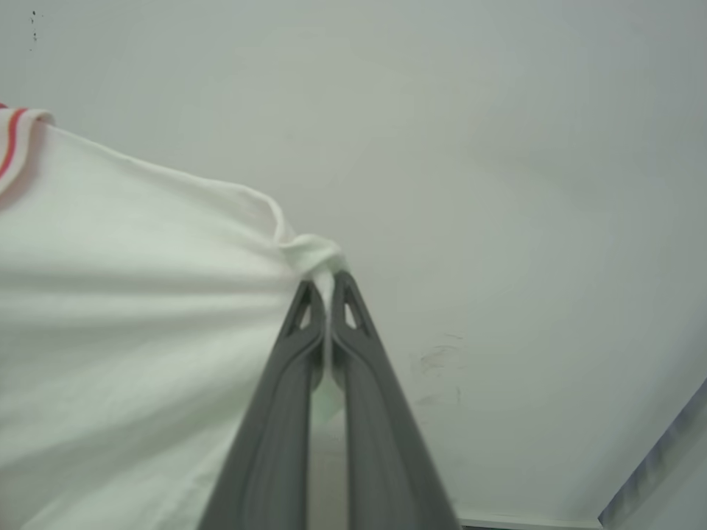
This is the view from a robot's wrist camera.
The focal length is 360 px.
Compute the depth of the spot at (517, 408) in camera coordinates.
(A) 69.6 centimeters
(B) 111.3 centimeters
A
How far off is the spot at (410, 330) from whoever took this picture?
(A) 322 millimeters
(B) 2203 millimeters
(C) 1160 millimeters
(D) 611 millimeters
D
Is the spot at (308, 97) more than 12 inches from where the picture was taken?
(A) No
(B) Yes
B
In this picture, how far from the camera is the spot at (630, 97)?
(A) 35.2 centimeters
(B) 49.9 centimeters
B
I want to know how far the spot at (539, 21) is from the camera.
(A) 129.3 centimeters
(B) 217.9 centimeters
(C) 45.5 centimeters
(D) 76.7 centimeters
C
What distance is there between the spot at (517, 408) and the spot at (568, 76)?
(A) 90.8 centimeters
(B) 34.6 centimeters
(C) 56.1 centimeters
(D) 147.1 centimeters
C
